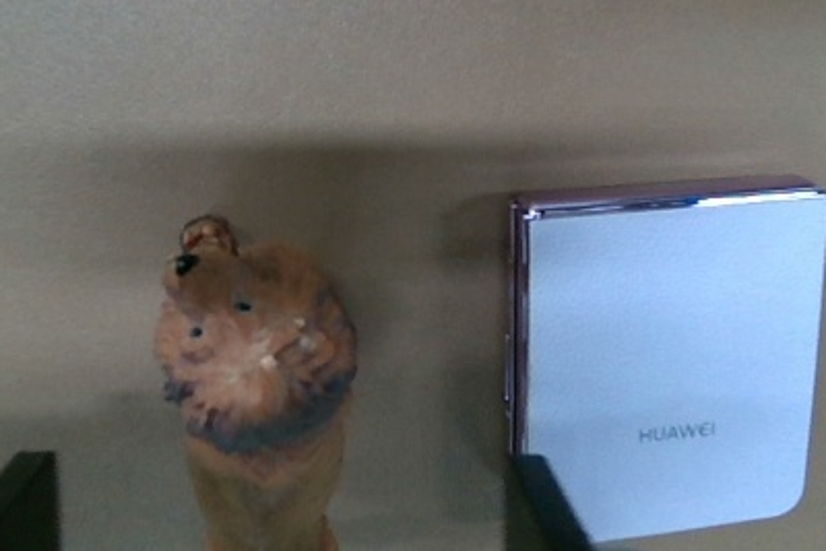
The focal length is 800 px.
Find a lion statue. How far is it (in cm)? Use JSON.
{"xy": [252, 452], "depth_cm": 15.5}
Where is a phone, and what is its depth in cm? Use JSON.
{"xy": [670, 360], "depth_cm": 19.1}
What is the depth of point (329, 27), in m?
0.18
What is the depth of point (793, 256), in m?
0.19
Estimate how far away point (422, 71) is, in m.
0.18
